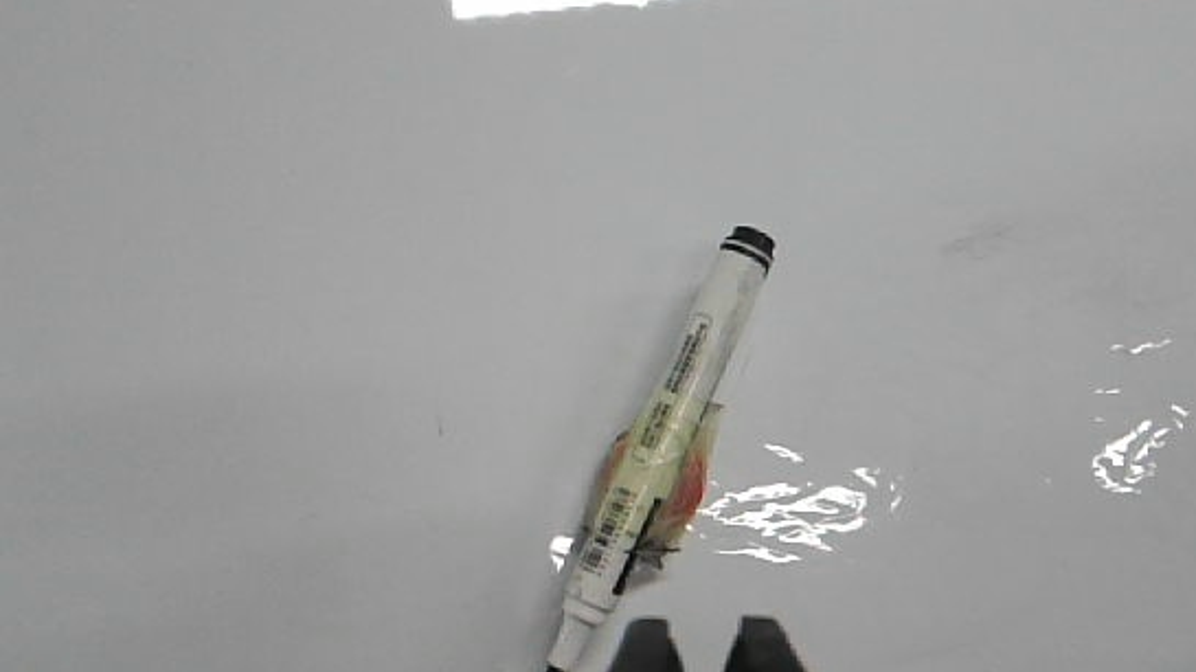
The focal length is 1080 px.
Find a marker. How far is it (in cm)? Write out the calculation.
Location: (646, 475)
Edges: (624, 449), (678, 474)
Span in pixels = √((678 − 624)² + (474 − 449)²) = 60 px
Physical span ≈ 1.6 cm
Distance = focal length × physical span / span in pixels = 1080 × 1.6 / 60 = 28.8 cm
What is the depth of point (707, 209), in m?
0.319
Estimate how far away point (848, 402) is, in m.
0.324
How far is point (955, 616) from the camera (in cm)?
32.8
